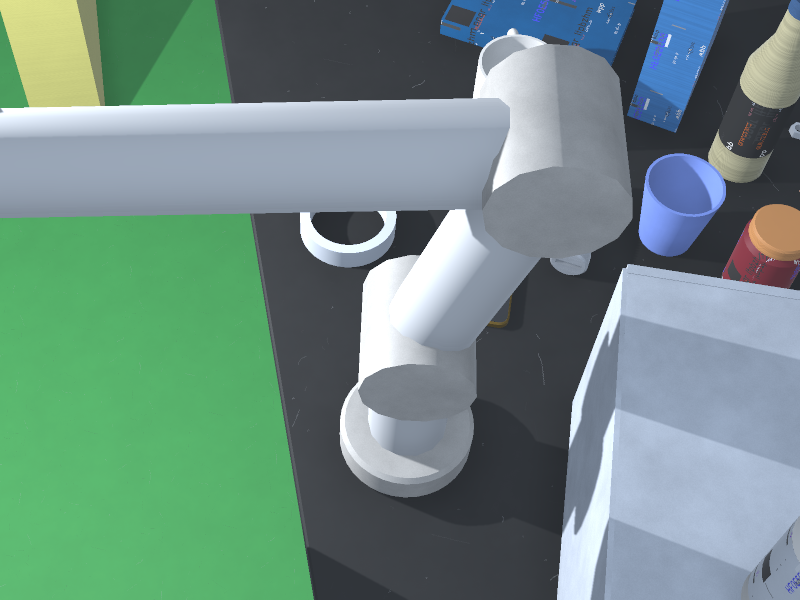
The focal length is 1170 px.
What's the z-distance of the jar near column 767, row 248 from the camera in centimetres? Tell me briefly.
I'd estimate 107.6 cm.
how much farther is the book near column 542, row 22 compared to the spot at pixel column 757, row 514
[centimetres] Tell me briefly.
by 53.3 cm
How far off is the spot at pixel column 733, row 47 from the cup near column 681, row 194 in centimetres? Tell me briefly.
About 27.1 cm apart.
